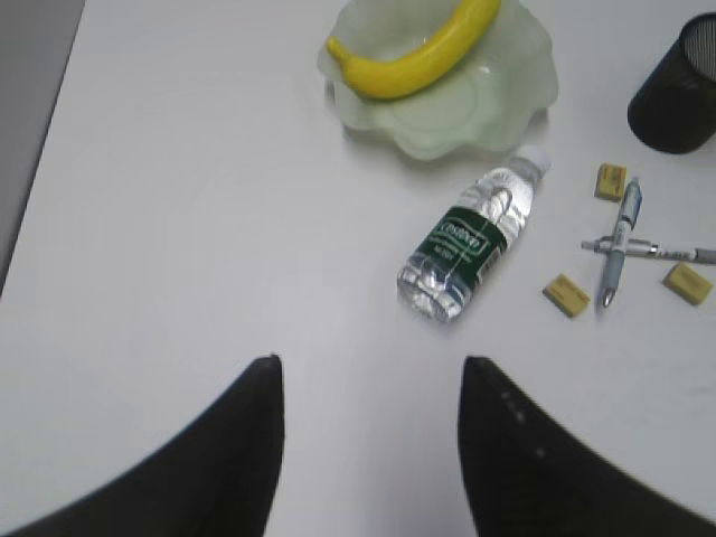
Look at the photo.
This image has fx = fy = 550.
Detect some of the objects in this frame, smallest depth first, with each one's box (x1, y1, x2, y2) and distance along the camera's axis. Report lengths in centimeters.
- plastic water bottle: [397, 145, 550, 323], 42.2 cm
- small yellow block: [543, 274, 591, 318], 46.0 cm
- small yellow block: [663, 263, 713, 305], 46.4 cm
- pen: [582, 236, 716, 265], 48.0 cm
- pen: [602, 178, 642, 308], 48.7 cm
- black mesh pen holder: [628, 12, 716, 153], 48.8 cm
- small yellow block: [595, 163, 626, 201], 50.2 cm
- yellow banana: [326, 0, 501, 100], 52.5 cm
- pale green bowl: [318, 0, 558, 160], 54.9 cm

